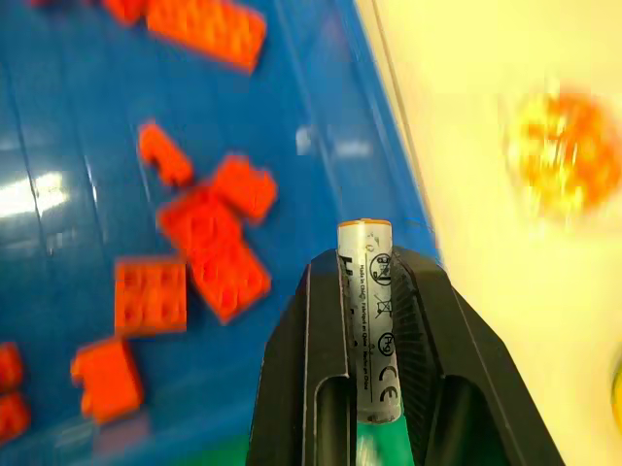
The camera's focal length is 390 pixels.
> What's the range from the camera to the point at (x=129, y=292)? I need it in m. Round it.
around 0.17 metres
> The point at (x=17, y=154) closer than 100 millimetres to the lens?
no
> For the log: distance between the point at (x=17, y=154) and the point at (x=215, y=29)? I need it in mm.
around 125 millimetres
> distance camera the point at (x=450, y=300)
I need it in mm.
around 70 millimetres
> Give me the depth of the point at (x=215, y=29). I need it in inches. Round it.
around 9 inches
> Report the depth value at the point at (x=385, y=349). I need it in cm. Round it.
around 9 centimetres
